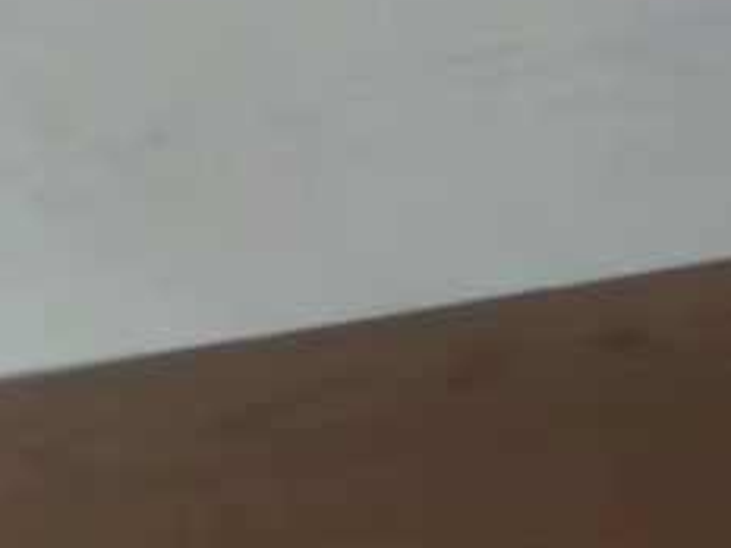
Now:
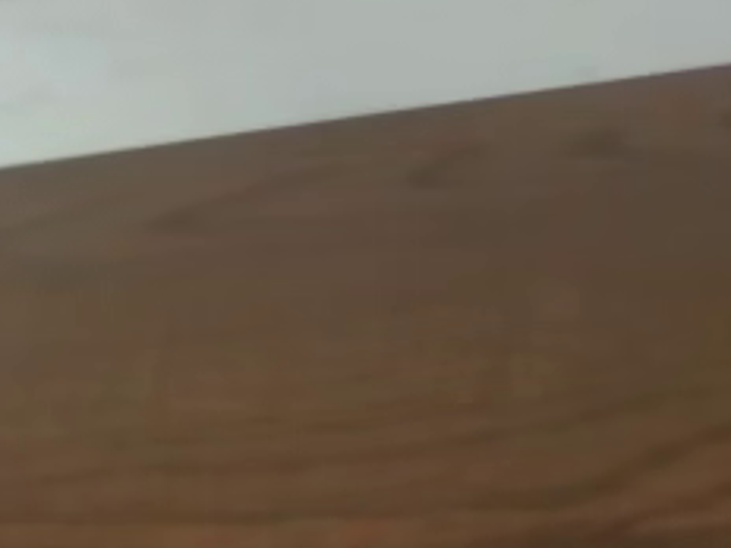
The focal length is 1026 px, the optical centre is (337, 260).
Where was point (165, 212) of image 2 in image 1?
[209, 416]
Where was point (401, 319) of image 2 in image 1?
[440, 528]
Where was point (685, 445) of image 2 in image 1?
out of view
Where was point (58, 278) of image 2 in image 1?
[108, 486]
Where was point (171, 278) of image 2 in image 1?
[217, 485]
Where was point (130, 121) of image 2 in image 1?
[174, 325]
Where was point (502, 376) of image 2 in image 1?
out of view
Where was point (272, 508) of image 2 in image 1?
out of view
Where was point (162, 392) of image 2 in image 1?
out of view
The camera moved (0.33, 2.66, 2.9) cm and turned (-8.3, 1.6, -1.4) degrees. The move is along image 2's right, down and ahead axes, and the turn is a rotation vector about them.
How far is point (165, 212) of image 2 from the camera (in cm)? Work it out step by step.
Same point in image 1: (209, 416)
Lens distortion: small
With the camera's turn undone = (209, 416) rotated by (8.3, -1.6, 1.4) degrees = (179, 263)
Shift in y = 263 - 212 = 51 px
Pixels from centre = 263 - 260 = 3 px
Depth = (focal length * move down - pixels from centre * move ahead) / shift = (1026 * 2.66 - 3 * 2.9) / 51 = (2729.16 - 8.7) / 51 = 2720.46 / 51 = 53.3 cm
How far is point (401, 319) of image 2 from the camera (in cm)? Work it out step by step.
Same point in image 1: (440, 528)
Lens distortion: small
With the camera's turn undone = (440, 528) rotated by (8.3, -1.6, 1.4) degrees = (404, 376)
Shift in y = 376 - 319 = 57 px
Pixels from centre = 376 - 260 = 116 px
Depth = (focal length * move down - pixels from centre * move ahead) / shift = (1026 * 2.66 - 116 * 2.9) / 57 = (2729.16 - 336.4) / 57 = 2392.76 / 57 = 42.0 cm
